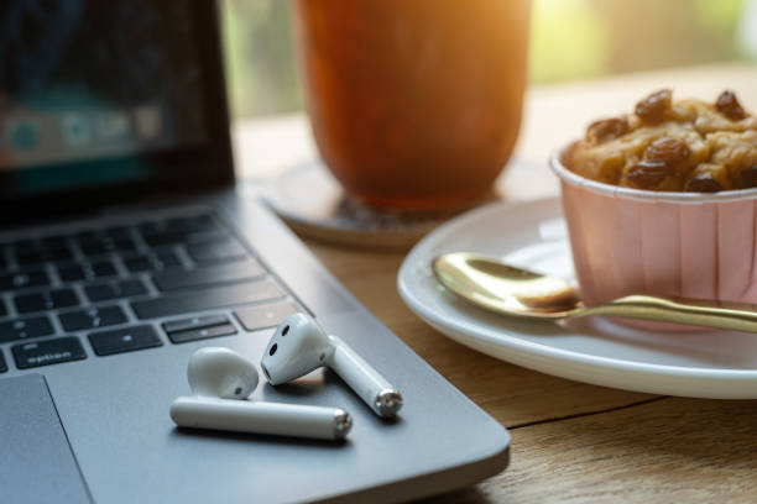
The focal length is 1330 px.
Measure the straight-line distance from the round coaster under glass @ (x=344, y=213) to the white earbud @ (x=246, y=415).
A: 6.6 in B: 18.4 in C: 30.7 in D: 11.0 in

A: 6.6 in

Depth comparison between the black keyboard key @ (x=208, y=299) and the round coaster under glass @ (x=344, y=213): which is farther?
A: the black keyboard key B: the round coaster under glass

B: the round coaster under glass

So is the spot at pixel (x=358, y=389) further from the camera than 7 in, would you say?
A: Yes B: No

A: Yes

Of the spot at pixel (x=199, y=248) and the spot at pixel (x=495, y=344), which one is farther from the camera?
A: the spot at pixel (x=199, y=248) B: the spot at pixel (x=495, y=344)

A: the spot at pixel (x=199, y=248)

